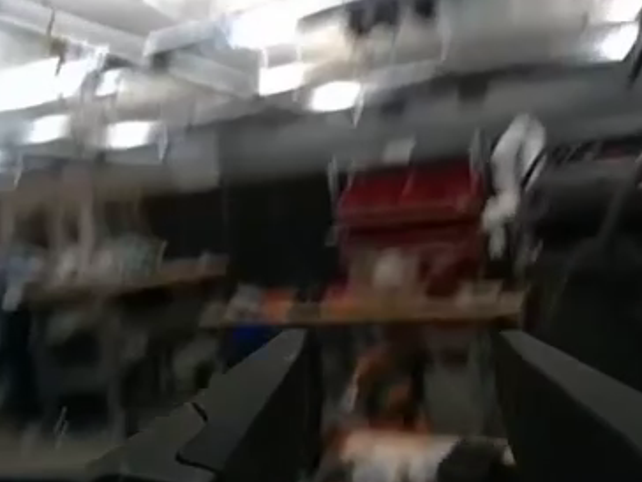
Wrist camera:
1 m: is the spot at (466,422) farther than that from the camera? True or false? True.
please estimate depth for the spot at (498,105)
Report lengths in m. ~4.53 m.
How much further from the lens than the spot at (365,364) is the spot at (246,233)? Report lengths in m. ~2.67 m.
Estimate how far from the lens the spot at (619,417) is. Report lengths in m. ~0.07 m.
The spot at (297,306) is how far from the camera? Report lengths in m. ~3.15 m.
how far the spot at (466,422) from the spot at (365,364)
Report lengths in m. ~0.88 m.
